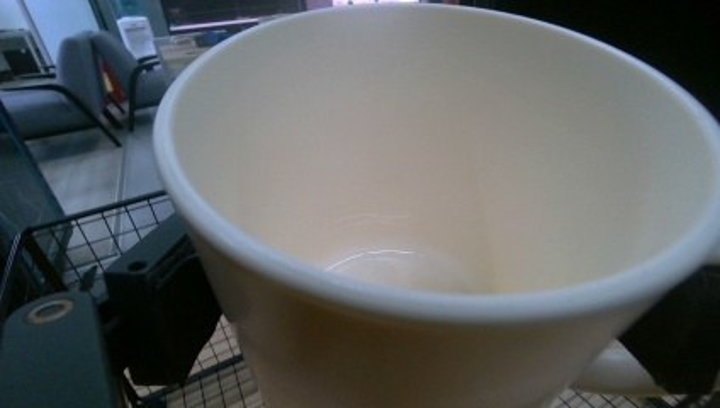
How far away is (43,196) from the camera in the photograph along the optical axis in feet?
5.064

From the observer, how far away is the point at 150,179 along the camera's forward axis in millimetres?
2416

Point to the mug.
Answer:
(442, 194)
